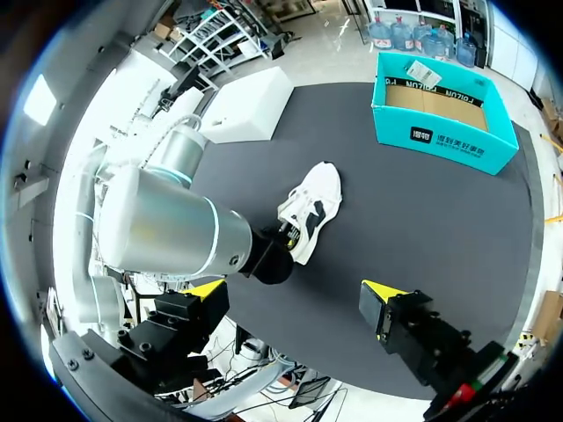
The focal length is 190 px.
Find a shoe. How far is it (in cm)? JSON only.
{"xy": [311, 206], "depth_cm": 44.0}
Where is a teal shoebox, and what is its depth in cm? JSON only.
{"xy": [435, 107], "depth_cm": 39.0}
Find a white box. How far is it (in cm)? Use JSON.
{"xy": [244, 112], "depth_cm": 56.3}
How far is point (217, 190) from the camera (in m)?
0.734
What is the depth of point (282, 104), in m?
0.657
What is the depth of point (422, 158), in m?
0.402
